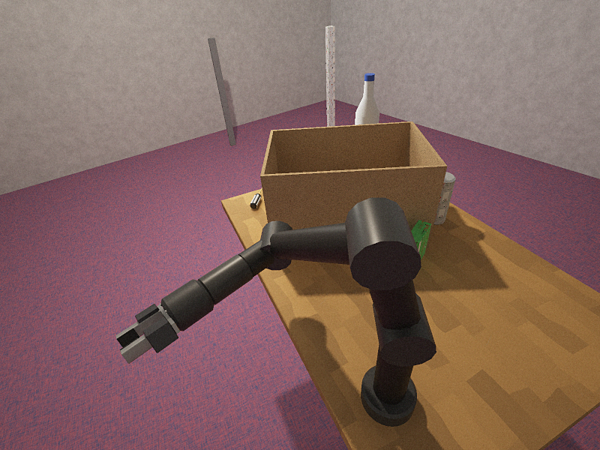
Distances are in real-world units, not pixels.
measured distance the spot at pixel (91, 243) to the spot at pixel (117, 220) ... 255 mm
the spot at pixel (429, 371) or the spot at pixel (319, 142) nearer camera ... the spot at pixel (429, 371)
the spot at pixel (429, 371) ↔ the spot at pixel (540, 241) distance ... 1773 mm
the spot at pixel (460, 271) depth ... 709 mm
farther one between the spot at pixel (239, 421) and the spot at pixel (91, 243) ... the spot at pixel (91, 243)
the spot at pixel (540, 241) camera depth ... 1852 mm
viewer distance to the spot at pixel (117, 220) ... 2325 mm
